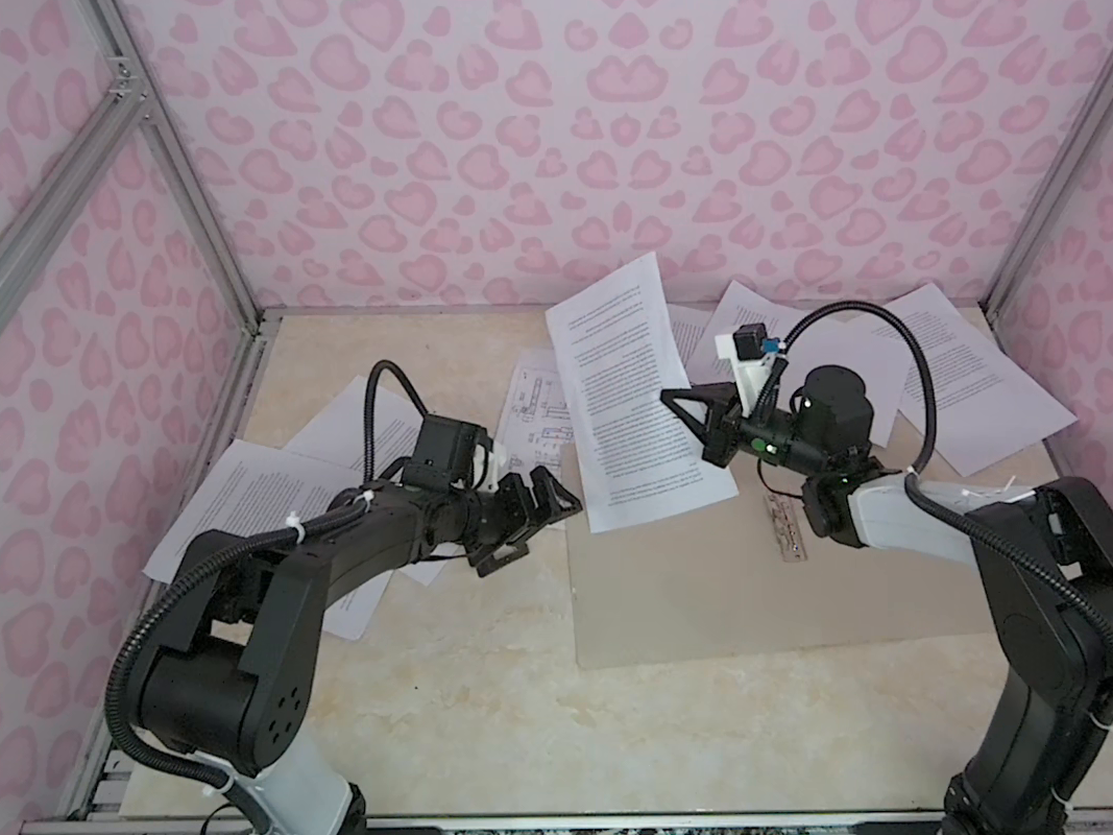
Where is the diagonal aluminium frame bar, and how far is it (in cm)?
(90, 141), 86.0 cm
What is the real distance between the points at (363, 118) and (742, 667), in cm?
82.3
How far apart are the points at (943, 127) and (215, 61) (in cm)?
93.1
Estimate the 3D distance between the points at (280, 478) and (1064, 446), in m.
1.093
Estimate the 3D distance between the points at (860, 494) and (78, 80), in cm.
94.9
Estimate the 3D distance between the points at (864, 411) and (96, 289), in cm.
86.0
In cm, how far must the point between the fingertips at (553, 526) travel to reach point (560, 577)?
6.9
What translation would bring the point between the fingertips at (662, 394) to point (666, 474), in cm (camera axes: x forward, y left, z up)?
1.6, -0.5, -9.3
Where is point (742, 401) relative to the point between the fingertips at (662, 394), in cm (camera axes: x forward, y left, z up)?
-7.8, -7.4, -0.6
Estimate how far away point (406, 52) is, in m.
0.954
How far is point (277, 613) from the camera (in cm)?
48.0
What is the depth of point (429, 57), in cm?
96.4
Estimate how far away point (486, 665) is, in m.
0.882
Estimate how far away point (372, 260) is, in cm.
120.0
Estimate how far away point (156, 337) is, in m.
1.032
